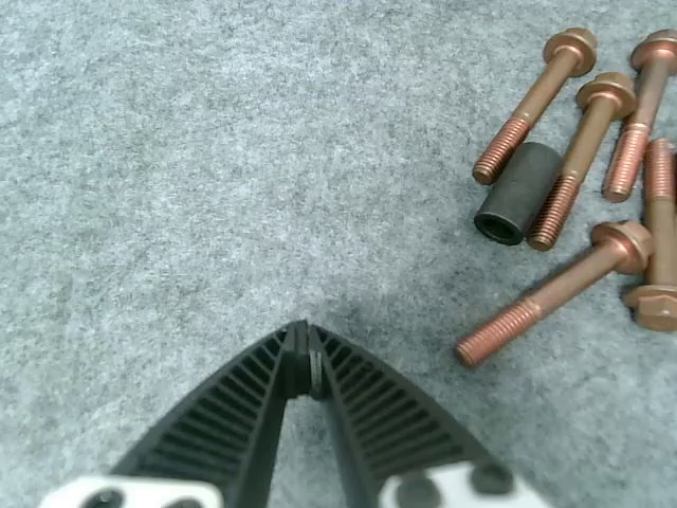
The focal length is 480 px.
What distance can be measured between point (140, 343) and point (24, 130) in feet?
0.335

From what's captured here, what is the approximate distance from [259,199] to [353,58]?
2.98 inches

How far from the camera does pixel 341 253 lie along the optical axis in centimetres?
17.1

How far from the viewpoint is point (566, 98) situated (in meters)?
0.195

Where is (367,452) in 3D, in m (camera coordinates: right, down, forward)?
(0.005, 0.034, 0.082)

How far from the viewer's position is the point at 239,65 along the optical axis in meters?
0.201

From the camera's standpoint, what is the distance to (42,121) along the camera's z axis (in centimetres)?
19.1

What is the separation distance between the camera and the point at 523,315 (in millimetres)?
152

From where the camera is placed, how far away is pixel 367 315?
16.3cm

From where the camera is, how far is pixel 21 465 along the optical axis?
0.480ft

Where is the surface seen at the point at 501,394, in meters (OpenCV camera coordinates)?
(0.053, 0.045, 0.154)

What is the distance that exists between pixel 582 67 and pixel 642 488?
0.153m

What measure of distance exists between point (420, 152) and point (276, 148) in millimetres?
56

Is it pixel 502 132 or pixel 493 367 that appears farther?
pixel 502 132

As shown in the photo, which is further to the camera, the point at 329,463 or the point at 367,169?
the point at 367,169

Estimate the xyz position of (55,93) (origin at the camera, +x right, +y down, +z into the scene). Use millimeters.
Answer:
(-115, -65, 196)

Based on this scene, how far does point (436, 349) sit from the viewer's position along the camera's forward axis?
15.9 centimetres

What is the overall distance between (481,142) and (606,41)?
0.078m

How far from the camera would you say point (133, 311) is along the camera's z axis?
164mm

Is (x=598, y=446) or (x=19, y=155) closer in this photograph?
(x=598, y=446)

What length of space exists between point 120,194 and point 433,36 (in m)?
0.145
